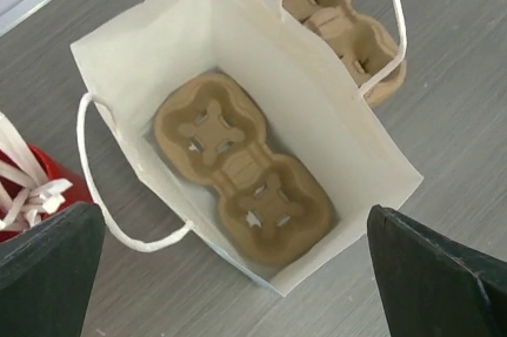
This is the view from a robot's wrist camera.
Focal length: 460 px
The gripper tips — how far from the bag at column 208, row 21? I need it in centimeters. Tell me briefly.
The bag at column 208, row 21 sits 28.5 cm from the gripper's fingertips.
